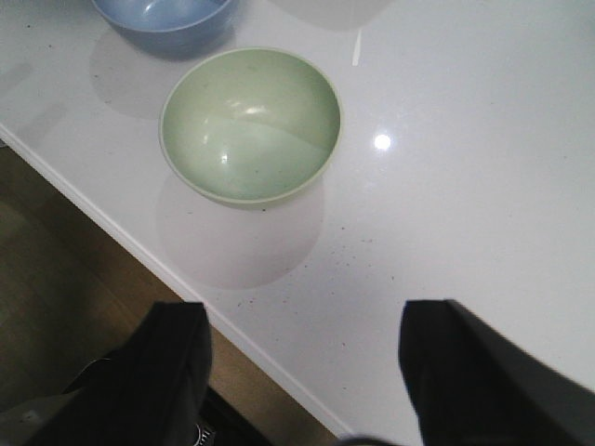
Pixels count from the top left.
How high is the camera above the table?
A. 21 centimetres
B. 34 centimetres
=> B.
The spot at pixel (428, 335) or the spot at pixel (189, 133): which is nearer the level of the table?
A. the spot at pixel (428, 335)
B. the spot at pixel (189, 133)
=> B.
